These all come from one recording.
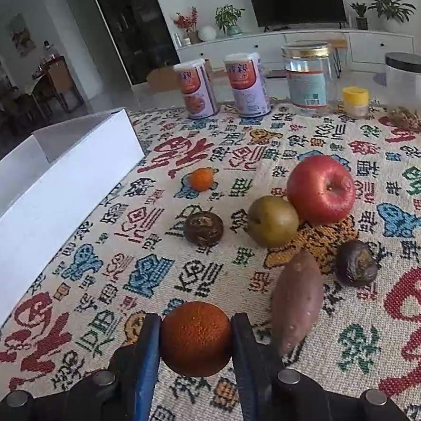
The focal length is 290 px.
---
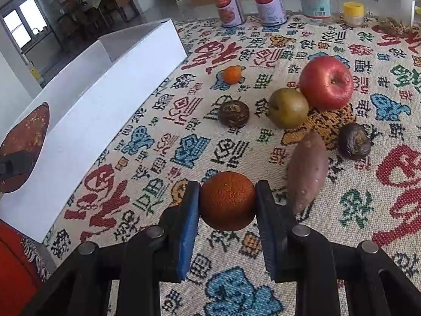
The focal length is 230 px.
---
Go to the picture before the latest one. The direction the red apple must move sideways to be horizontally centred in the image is left.
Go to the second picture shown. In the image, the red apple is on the right.
